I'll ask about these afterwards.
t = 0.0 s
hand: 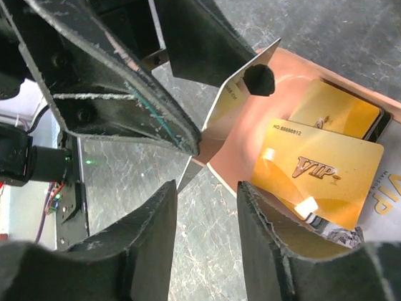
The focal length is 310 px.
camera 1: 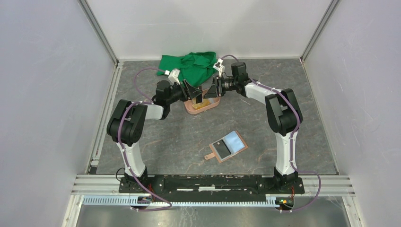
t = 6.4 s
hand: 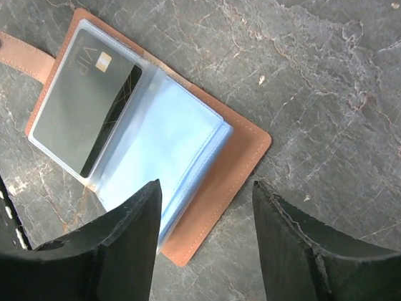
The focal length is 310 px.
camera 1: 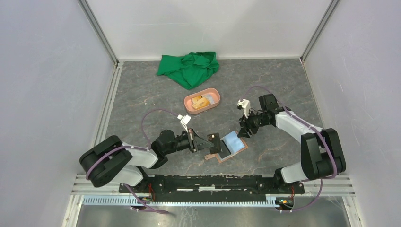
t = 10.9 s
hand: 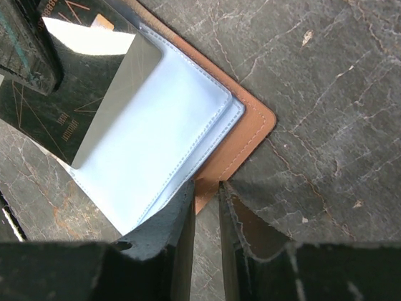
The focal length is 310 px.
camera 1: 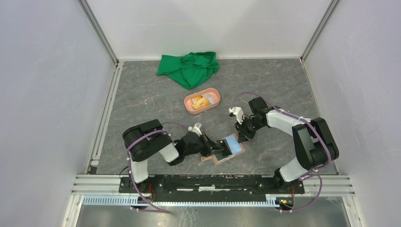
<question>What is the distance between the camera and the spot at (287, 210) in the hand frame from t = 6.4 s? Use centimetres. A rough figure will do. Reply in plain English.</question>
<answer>It's about 10 cm away.</answer>
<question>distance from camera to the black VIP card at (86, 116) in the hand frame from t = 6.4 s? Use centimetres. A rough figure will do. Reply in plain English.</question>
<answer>Maybe 21 cm.</answer>
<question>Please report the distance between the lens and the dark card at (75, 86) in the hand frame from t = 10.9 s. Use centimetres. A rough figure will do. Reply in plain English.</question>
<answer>The dark card at (75, 86) in the hand frame from t = 10.9 s sits about 15 cm away.</answer>
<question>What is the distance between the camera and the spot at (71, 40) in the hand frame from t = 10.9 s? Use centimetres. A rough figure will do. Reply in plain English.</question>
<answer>Looks like 14 cm.</answer>
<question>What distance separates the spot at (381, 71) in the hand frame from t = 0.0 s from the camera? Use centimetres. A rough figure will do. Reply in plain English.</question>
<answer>Maybe 20 cm.</answer>
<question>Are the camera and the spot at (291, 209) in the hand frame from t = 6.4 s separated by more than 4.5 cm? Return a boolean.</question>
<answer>true</answer>
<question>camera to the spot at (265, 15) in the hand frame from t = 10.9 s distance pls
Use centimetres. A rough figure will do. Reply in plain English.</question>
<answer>12 cm or so.</answer>
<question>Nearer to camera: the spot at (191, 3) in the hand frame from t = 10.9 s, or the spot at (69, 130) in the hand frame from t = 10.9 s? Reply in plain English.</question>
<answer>The spot at (191, 3) in the hand frame from t = 10.9 s is in front.</answer>
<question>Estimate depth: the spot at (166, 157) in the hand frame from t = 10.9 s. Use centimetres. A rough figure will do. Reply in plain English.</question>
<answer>Approximately 15 cm.</answer>
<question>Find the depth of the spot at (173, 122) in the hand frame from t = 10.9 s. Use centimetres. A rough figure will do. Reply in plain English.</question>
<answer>About 14 cm from the camera.</answer>
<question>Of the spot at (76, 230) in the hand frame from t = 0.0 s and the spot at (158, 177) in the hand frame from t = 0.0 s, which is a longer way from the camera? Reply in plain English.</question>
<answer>The spot at (76, 230) in the hand frame from t = 0.0 s is further.</answer>
